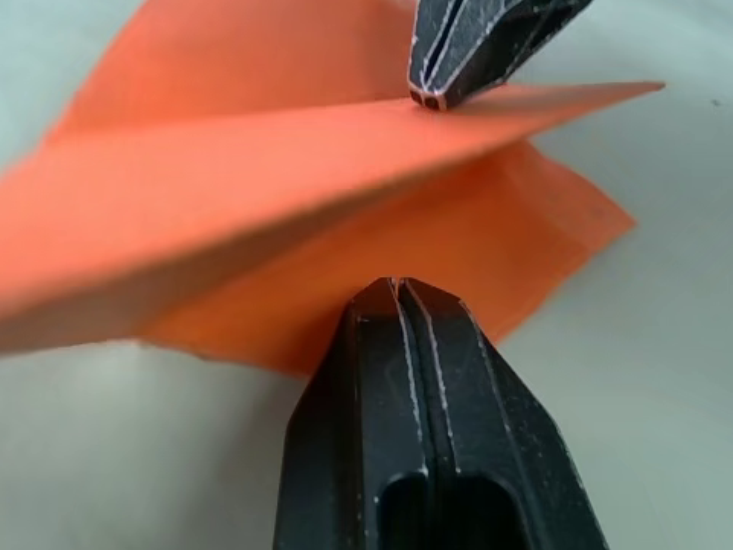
Question: Quick one: depth of the surface at (496, 233)?
1. 4.6in
2. 6.9in
3. 3.0in
4. 10.4in
Answer: 1.

Question: Which is nearest the camera out of the surface at (389, 329) and the surface at (428, 47)?
1. the surface at (428, 47)
2. the surface at (389, 329)
Answer: 2.

Question: Depth of the surface at (509, 386) from the viewer?
1. 1.9in
2. 2.7in
Answer: 2.

Question: please estimate depth for the surface at (316, 265)
1. 6.2in
2. 3.7in
Answer: 2.

Question: Estimate, in the real 3D scene, the distance from the surface at (247, 482) to the surface at (389, 329).
1. 1.1in
2. 0.6in
3. 1.9in
Answer: 1.

Question: Quick one: depth of the surface at (247, 482)?
1. 3.1in
2. 5.6in
3. 1.7in
Answer: 1.

Question: Distance of the surface at (124, 512) from the lens?
1. 1.0in
2. 2.9in
3. 1.7in
Answer: 2.

